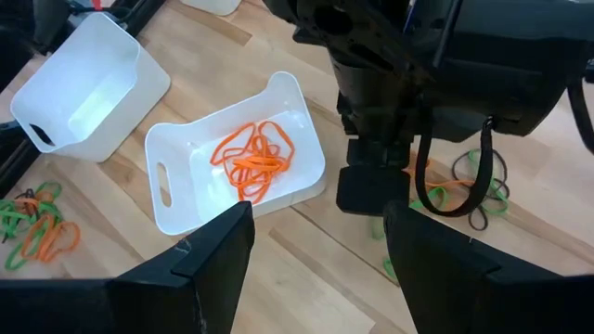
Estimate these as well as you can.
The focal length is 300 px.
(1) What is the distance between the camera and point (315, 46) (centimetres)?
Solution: About 43.1cm from the camera.
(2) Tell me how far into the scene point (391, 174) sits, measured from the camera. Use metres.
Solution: Depth: 0.260m.
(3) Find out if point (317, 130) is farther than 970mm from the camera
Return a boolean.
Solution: False
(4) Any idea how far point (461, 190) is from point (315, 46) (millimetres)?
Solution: Approximately 270mm.
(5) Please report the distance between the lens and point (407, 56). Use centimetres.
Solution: About 14.1cm from the camera.
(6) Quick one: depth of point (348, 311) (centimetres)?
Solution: I'd estimate 33.0cm.
